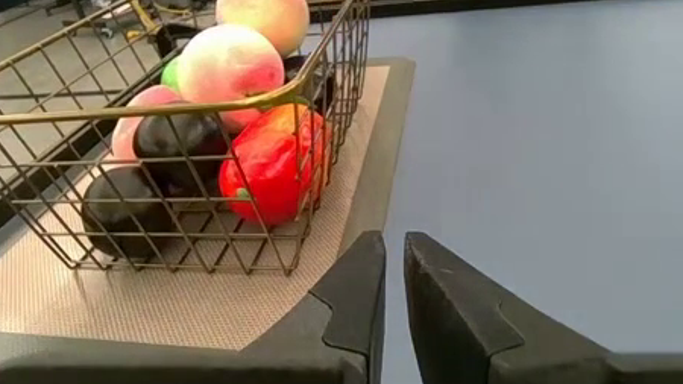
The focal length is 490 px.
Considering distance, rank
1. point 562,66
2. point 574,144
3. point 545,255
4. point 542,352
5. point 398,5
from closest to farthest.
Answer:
point 542,352 → point 545,255 → point 574,144 → point 562,66 → point 398,5

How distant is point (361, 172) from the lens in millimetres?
385

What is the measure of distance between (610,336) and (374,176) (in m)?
0.193

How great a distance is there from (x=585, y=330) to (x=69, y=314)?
0.968 ft

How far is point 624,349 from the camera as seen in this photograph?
23.2 centimetres

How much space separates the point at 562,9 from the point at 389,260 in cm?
49.6

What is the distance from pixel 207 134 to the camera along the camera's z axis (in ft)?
1.055

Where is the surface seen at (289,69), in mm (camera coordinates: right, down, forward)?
(-44, -103, 409)

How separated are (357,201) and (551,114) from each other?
0.191 meters

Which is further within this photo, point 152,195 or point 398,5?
point 398,5

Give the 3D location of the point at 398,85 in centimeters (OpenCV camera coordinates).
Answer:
(5.9, -11.0, 50.3)

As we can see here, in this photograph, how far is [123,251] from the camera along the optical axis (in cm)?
32.2

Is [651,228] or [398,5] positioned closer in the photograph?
[651,228]

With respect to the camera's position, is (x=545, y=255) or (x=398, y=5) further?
(x=398, y=5)

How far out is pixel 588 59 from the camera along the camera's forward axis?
19.38 inches

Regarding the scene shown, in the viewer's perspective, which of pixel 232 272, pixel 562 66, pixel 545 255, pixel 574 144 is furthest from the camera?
pixel 562 66

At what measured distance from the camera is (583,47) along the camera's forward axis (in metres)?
0.519

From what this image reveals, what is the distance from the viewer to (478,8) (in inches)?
26.30

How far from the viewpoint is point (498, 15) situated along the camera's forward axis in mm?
641

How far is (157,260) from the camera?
33.4cm

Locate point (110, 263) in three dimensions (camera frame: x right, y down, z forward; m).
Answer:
(-0.158, 0.049, 0.339)

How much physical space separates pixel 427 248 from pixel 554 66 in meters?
0.463

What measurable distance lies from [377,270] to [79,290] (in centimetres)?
29.8
